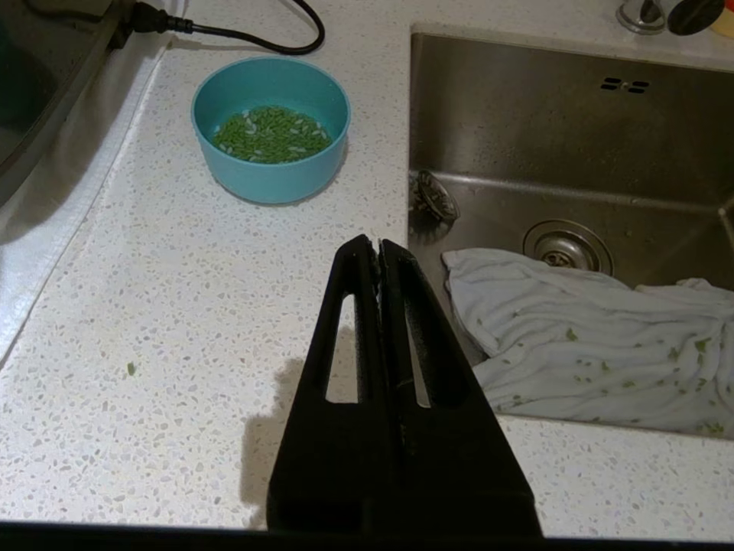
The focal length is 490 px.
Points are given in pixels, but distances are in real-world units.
### Judging from the image, how far is the spot at (191, 236) from the spot at (189, 336)? Tell me briefly.
~7.4 cm

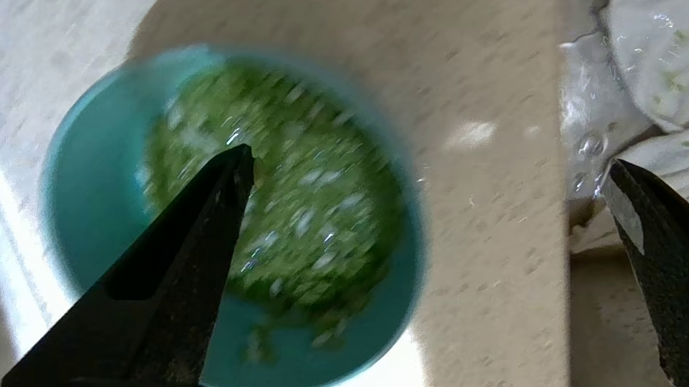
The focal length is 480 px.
### Judging from the image, how far is the spot at (290, 376) from the spot at (340, 256)? Tell me briefly.
~4.6 cm

